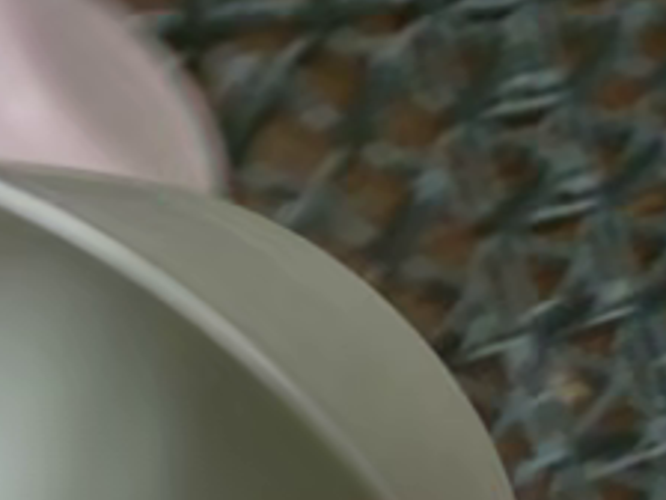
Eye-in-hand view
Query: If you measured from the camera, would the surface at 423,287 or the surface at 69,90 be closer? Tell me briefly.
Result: Closer: the surface at 69,90
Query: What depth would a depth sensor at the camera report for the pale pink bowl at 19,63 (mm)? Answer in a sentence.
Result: It's 289 millimetres away.
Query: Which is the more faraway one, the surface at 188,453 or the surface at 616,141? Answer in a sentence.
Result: My answer is the surface at 616,141.
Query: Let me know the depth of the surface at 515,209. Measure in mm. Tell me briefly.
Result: 431 millimetres, roughly.
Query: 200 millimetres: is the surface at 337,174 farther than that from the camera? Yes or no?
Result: yes
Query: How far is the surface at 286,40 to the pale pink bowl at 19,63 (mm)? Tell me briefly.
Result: About 159 millimetres.
